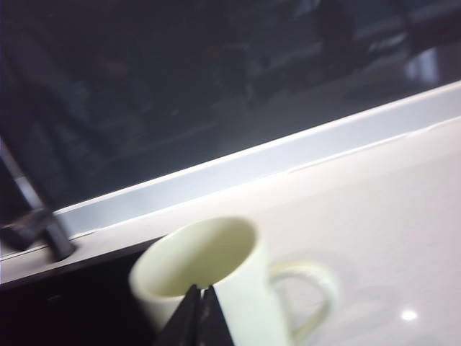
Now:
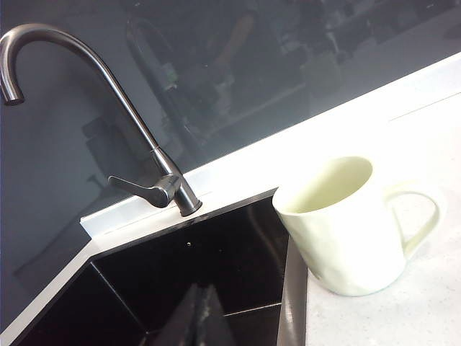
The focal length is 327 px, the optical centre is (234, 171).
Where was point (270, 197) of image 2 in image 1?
hidden
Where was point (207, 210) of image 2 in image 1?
[82, 257]
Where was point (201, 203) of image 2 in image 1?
[74, 247]
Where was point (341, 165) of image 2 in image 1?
[224, 228]
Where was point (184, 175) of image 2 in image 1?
[58, 212]
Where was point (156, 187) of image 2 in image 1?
[12, 225]
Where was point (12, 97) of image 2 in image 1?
out of view
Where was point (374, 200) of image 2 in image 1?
[253, 283]
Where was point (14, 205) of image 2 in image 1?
out of view
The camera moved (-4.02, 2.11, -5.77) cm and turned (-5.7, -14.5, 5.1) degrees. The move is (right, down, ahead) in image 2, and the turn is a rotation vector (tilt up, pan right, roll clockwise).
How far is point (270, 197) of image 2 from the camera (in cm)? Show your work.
In image 1: hidden, so can't triangulate
Estimated depth ≈ 50.9 cm
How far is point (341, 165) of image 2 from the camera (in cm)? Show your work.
In image 1: (224, 228)
Lens distortion: small
With the camera's turn undone = (224, 228) rotated by (5.7, 14.5, -5.1) degrees = (311, 193)
Parallax in x = 311 − 341 = -30 px
Pixels from centre = 311 − 234 = 77 px
Depth = (focal length × move right − pixels from centre × move ahead) ÷ parallax = (327 × (-4.02) − 77 × (-5.77)) ÷ (-30) = (-1314.54 − (-444.29)) ÷ (-30) = -870.25 ÷ (-30) = 29.0 cm
